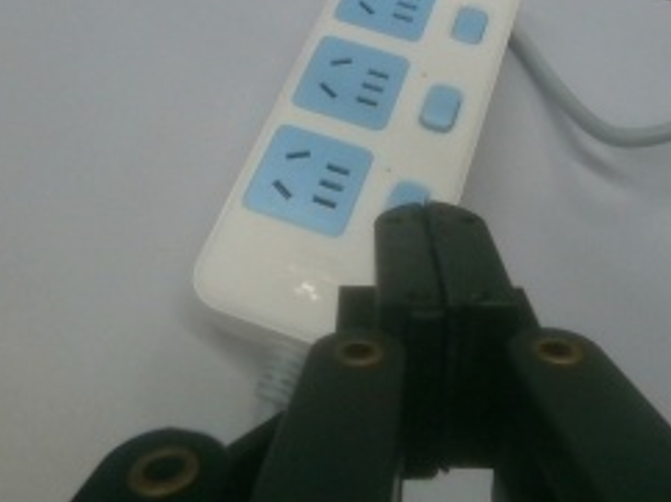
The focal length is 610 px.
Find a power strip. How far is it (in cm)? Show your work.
Location: (372, 126)
Edge pixels: (274, 106), (458, 198)
Apparent size = √((458 - 274)² + (198 - 106)²) = 206 px
True size ≈ 7.1 cm
Distance = focal length · true size / apparent size = 610 · 7.1 / 206 = 21.0 cm
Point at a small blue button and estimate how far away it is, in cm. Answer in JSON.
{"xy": [442, 101], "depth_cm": 21.3}
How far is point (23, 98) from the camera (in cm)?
23.9
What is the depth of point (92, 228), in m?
0.217
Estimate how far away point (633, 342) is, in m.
0.211
